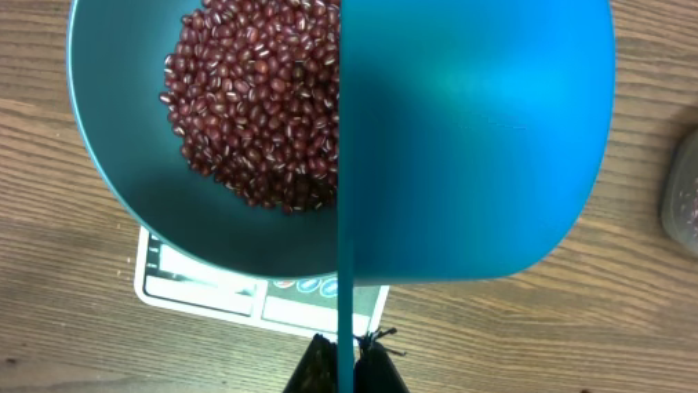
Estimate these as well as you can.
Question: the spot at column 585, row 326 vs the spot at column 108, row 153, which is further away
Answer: the spot at column 585, row 326

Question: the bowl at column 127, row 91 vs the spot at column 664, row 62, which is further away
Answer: the spot at column 664, row 62

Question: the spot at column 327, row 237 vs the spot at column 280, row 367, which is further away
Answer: the spot at column 280, row 367

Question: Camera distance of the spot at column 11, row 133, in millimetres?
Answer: approx. 272 mm

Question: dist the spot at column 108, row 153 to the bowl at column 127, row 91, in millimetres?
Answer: approx. 35 mm

